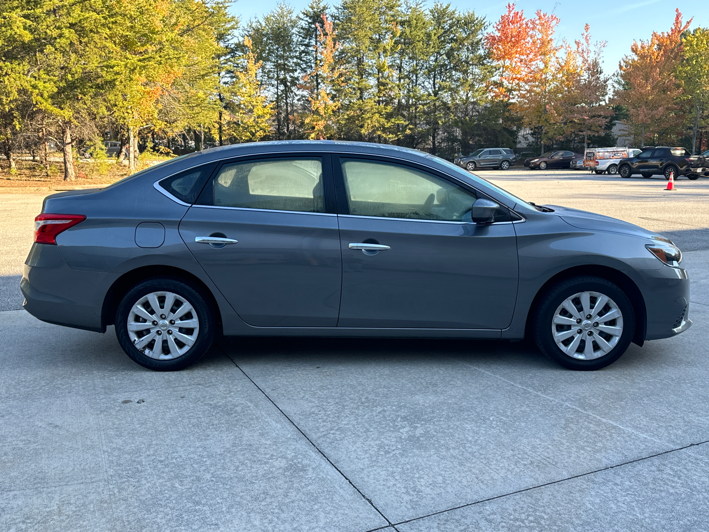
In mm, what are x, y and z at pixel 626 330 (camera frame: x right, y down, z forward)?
(1948, 462, 4641)

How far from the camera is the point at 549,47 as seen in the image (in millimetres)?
51906

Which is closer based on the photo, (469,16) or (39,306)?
(39,306)

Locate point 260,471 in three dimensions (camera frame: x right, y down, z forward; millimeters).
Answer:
(-458, 1006, 3166)

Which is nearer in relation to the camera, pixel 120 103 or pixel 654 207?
pixel 654 207

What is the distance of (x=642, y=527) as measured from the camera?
107 inches

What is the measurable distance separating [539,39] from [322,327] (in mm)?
53476

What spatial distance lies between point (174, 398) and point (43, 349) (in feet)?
5.70

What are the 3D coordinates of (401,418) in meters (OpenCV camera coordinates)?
(0.28, 0.90, 3.82)

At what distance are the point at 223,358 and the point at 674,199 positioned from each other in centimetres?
1801

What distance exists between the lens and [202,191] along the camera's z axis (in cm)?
467

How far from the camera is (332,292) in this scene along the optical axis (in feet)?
15.0

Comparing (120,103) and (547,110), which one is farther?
(547,110)

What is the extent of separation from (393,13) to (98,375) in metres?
57.9

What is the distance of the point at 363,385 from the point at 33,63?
22825 mm

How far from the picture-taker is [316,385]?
14.4 ft

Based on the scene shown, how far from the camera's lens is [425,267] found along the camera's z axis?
4.56 metres

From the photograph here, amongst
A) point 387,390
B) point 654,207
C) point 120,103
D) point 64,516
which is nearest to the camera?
point 64,516

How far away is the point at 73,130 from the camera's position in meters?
26.8

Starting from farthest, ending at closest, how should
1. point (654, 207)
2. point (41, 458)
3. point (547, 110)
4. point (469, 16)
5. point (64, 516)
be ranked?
1. point (469, 16)
2. point (547, 110)
3. point (654, 207)
4. point (41, 458)
5. point (64, 516)

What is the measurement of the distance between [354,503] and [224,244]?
2.23 metres

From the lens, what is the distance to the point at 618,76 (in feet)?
175

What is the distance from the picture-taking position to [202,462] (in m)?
3.25
